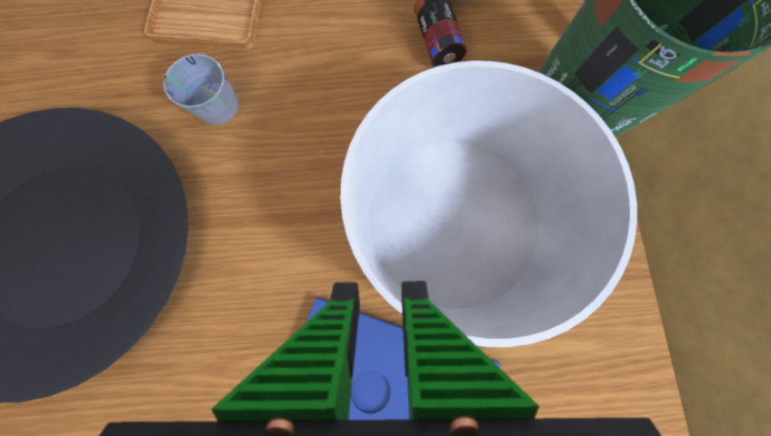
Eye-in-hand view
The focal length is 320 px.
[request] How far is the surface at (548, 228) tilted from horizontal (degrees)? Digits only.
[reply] 79
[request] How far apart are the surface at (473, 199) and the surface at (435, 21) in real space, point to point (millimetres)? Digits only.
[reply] 161
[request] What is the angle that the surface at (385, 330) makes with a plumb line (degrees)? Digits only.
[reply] 90
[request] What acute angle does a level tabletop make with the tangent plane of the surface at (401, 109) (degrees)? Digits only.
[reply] 88
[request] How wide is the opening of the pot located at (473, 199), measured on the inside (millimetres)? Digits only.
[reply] 160
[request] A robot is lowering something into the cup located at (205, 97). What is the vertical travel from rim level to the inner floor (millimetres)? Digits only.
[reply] 31
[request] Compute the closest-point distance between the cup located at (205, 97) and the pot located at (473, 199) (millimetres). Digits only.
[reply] 135
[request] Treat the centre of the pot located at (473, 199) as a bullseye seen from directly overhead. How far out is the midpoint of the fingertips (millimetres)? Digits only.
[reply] 82
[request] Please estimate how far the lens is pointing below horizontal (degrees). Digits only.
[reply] 78
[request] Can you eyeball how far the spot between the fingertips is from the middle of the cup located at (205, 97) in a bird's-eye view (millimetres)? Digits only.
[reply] 226
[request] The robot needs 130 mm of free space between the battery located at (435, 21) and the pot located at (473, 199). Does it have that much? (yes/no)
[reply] No
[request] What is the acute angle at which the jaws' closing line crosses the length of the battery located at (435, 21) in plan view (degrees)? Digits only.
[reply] 76
